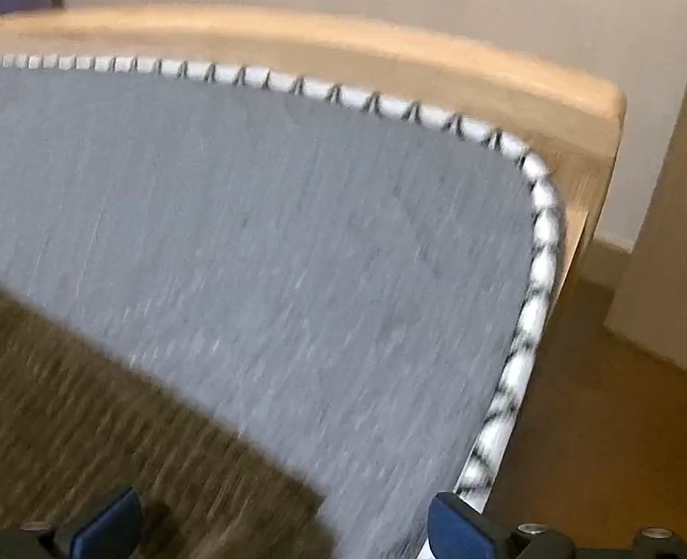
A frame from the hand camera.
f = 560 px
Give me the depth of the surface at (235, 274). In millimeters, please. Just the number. 275
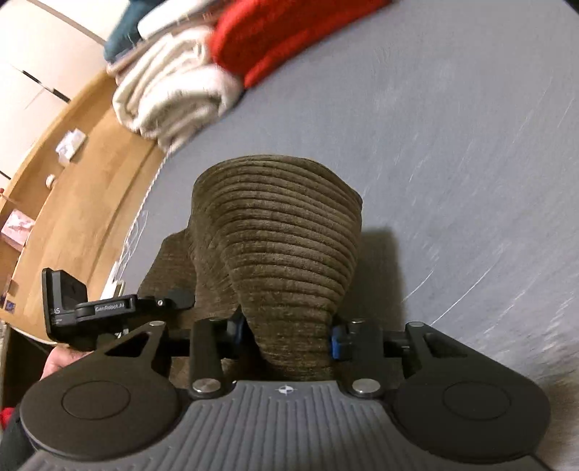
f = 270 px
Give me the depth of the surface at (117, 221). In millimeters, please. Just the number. 1030
